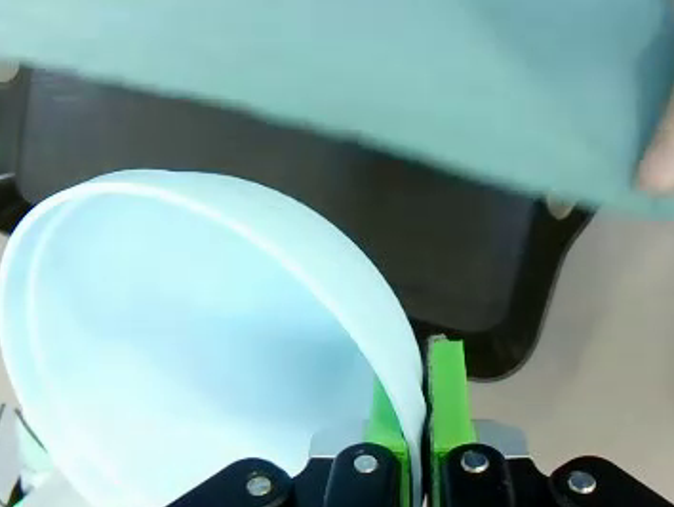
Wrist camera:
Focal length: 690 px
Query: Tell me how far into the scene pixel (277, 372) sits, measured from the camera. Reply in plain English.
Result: The distance between the lens and pixel (277, 372) is 7 inches.
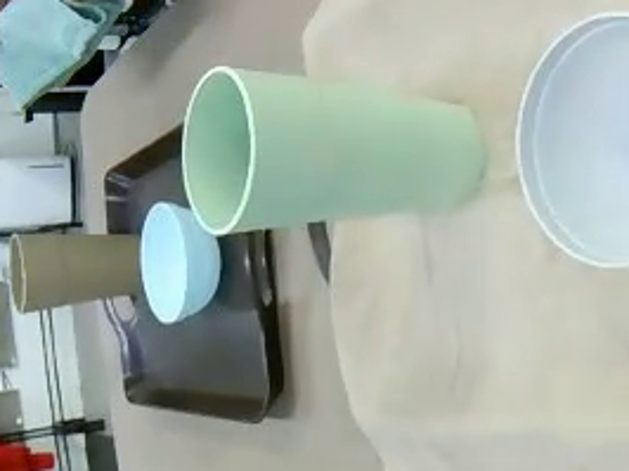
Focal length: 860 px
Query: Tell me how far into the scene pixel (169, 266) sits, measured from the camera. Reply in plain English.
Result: The distance between the lens and pixel (169, 266) is 32 inches.
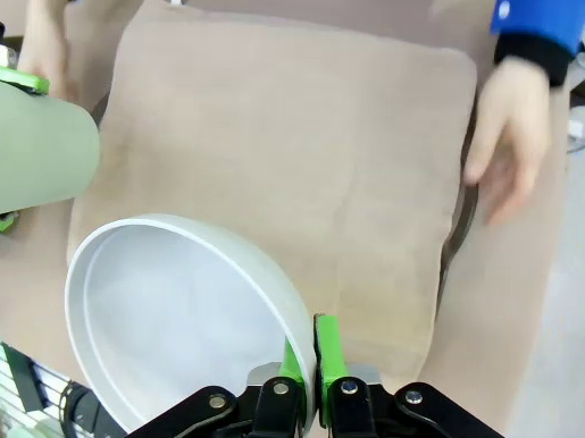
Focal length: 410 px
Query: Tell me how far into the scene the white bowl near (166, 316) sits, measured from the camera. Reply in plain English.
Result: The distance between the lens and the white bowl near (166, 316) is 7 inches.
